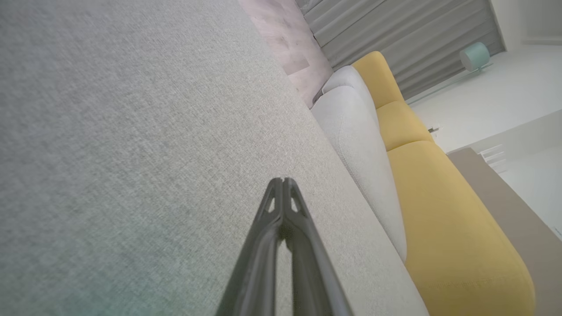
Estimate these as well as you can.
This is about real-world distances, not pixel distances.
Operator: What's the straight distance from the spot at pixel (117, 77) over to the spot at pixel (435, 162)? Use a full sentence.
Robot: The spot at pixel (435, 162) lies at a distance from the spot at pixel (117, 77) of about 149.9 cm.
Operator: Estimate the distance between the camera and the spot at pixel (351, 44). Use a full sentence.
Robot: The z-distance from the camera to the spot at pixel (351, 44) is 315.4 cm.
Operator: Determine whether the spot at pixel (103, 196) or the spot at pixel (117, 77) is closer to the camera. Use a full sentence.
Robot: Measured from the camera, the closer of the spot at pixel (103, 196) and the spot at pixel (117, 77) is the spot at pixel (103, 196).
